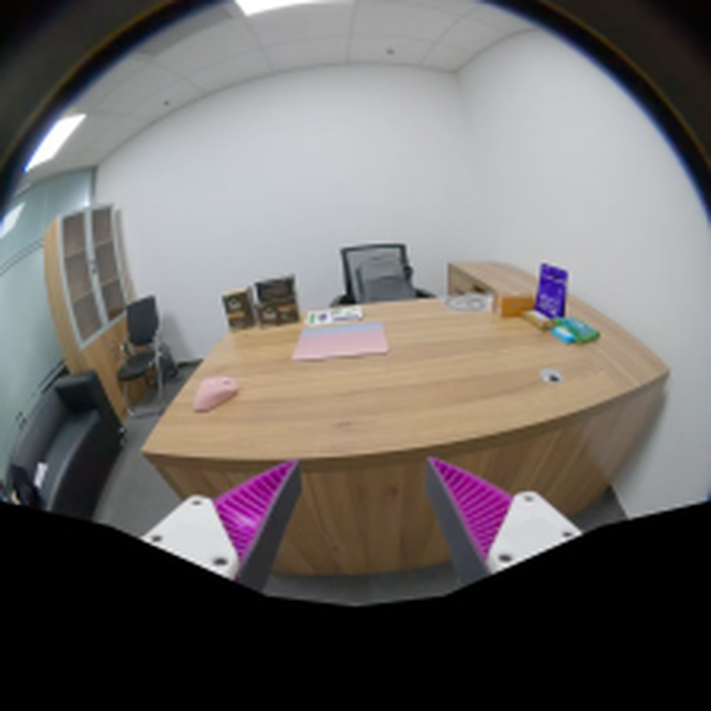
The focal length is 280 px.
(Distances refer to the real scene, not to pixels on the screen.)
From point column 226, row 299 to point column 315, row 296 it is 130 centimetres.
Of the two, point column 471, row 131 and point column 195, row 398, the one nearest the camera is point column 195, row 398.
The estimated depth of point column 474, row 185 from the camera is 180 centimetres.
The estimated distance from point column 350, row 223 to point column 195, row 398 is 179 centimetres.
